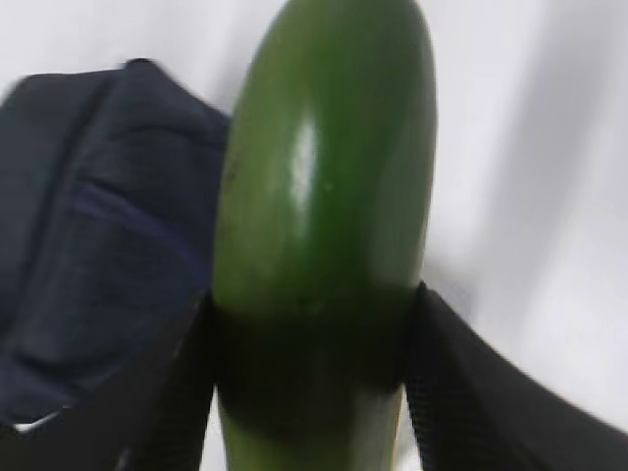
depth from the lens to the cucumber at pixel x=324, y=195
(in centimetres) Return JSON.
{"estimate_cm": 8.9}
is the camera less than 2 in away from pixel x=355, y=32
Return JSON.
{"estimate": false}
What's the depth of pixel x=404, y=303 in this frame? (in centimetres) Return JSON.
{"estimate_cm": 10.3}
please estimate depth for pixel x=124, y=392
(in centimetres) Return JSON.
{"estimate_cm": 7.5}
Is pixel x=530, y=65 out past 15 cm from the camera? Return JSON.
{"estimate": true}
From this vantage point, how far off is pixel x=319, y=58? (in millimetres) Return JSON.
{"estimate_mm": 89}
